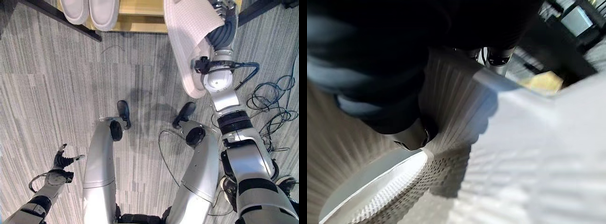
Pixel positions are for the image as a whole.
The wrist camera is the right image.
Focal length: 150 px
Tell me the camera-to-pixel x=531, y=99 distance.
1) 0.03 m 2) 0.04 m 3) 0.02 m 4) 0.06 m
4
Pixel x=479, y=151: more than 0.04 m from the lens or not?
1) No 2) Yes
2
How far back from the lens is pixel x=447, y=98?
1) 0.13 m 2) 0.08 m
2
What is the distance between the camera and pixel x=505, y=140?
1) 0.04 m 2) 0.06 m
2
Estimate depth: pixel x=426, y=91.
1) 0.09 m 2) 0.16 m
1
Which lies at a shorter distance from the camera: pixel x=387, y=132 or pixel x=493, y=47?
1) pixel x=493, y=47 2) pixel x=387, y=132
2
